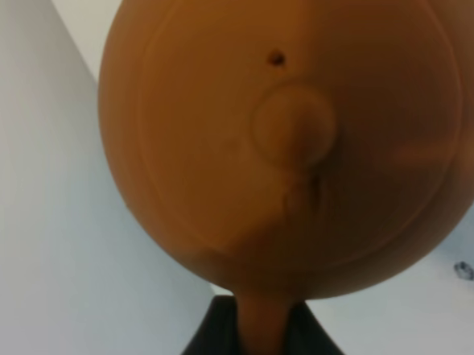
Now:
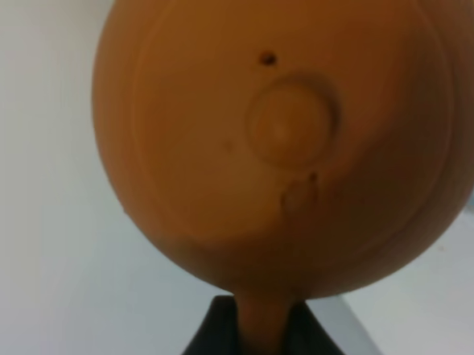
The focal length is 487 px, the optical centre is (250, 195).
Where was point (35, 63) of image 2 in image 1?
out of view
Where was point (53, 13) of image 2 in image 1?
out of view
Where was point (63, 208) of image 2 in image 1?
out of view
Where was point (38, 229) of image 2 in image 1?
out of view
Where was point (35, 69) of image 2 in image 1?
out of view
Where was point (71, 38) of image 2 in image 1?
out of view
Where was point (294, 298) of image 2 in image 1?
on the gripper
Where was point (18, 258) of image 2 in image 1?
out of view
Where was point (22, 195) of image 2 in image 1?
out of view
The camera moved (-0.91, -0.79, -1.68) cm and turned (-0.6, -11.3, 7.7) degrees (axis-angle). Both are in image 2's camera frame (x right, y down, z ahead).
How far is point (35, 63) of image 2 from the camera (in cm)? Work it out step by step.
Match in image 1: out of view, so can't triangulate
Depth by eye: about 40.2 cm
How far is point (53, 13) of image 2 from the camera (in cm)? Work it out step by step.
Match in image 1: out of view, so can't triangulate
Depth by eye: about 41.0 cm
